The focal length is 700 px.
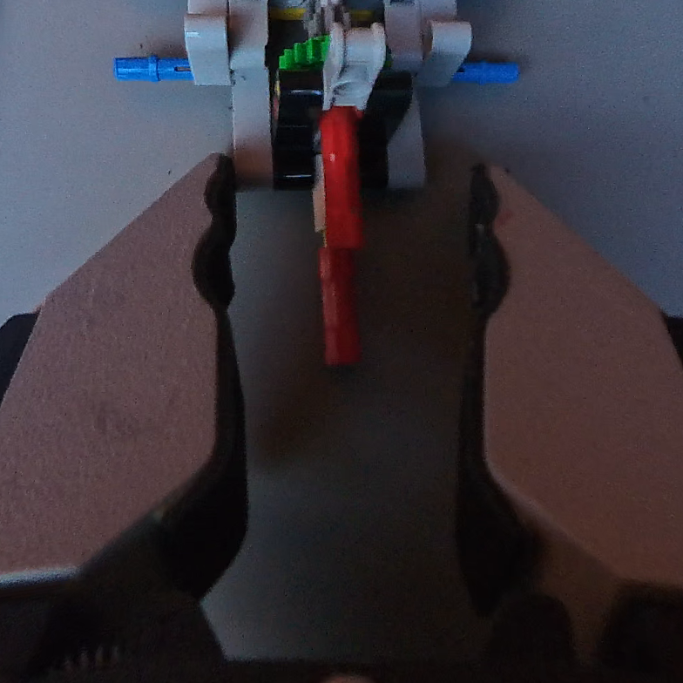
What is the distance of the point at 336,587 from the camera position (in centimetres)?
14.9

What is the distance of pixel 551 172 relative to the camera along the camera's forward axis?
156 mm

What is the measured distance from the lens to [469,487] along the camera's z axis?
0.250 ft

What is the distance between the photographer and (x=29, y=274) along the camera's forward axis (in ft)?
0.481
